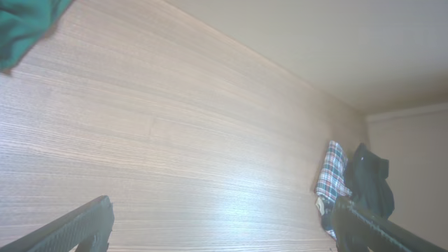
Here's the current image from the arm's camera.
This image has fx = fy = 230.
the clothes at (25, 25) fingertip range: 41.2 cm
